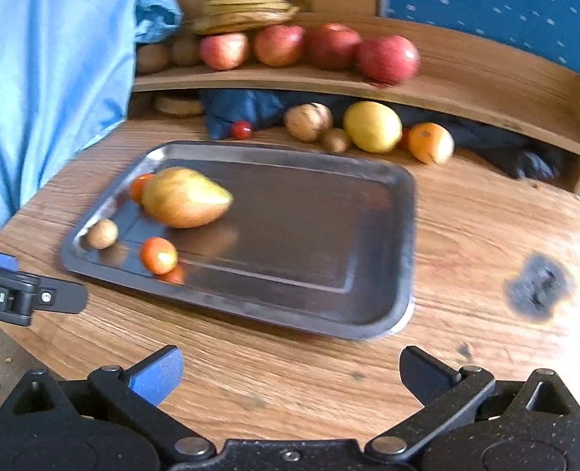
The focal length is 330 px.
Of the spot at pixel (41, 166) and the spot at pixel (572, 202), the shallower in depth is the spot at pixel (572, 202).
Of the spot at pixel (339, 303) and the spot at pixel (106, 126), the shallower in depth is the spot at pixel (339, 303).
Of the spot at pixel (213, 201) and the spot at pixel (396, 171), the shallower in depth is the spot at pixel (213, 201).
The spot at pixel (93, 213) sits 29.5 cm from the camera.
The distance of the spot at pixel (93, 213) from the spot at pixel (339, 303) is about 25.1 cm.
